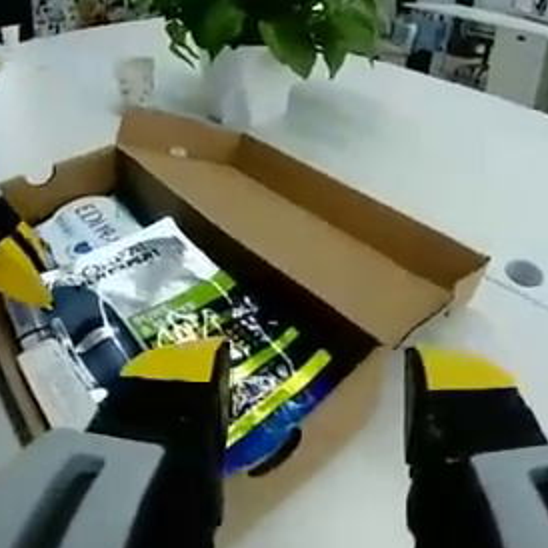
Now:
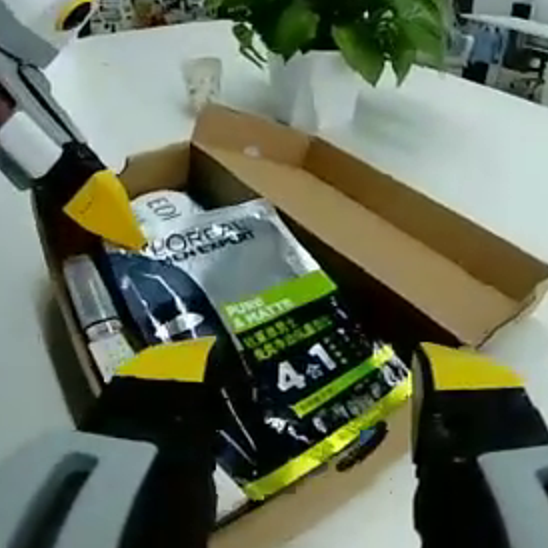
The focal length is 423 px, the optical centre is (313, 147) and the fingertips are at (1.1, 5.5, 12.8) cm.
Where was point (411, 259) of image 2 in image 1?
[339, 254]
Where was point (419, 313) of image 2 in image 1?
[331, 309]
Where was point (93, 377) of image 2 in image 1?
[20, 391]
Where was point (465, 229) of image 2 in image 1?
[397, 222]
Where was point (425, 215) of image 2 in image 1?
[356, 209]
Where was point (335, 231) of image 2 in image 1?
[256, 232]
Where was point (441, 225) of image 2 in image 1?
[372, 219]
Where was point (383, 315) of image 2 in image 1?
[300, 313]
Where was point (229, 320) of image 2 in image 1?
[137, 329]
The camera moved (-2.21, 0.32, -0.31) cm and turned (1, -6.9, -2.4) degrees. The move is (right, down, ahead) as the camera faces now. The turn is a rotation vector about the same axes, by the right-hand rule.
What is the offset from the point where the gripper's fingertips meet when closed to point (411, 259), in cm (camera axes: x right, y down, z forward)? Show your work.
In image 1: (339, 254)
Lens distortion: too large to triangulate
Depth by eye: about 31.9 cm
Right of the camera: about 7.6 cm
Down from the camera: about 8.8 cm
Offset = (right, down, depth) - fingertips = (7.6, 8.8, 31.9) - (1.1, 5.5, 12.8) = (6.5, 3.3, 19.1) cm
Would closing now pinch that exact spot? no
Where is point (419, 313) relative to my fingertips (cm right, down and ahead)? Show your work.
In image 1: (331, 309)
Lens distortion: too large to triangulate
Depth by eye: about 20.2 cm
Right of the camera: about 5.4 cm
Down from the camera: about 8.5 cm
Offset = (right, down, depth) - fingertips = (5.4, 8.5, 20.2) - (1.1, 5.5, 12.8) = (4.3, 3.0, 7.4) cm
Would closing now pinch that exact spot? no
